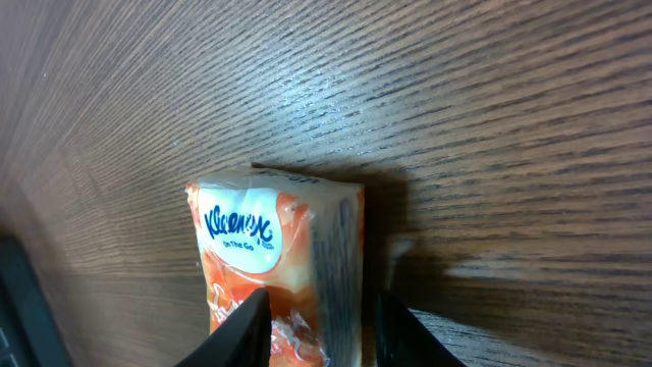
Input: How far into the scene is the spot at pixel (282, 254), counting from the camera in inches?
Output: 3.3
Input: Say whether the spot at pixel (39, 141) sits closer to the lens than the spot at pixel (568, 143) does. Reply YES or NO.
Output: NO.
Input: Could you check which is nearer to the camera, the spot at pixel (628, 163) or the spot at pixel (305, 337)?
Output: spot at pixel (628, 163)
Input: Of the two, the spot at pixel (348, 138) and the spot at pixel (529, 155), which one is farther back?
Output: spot at pixel (348, 138)
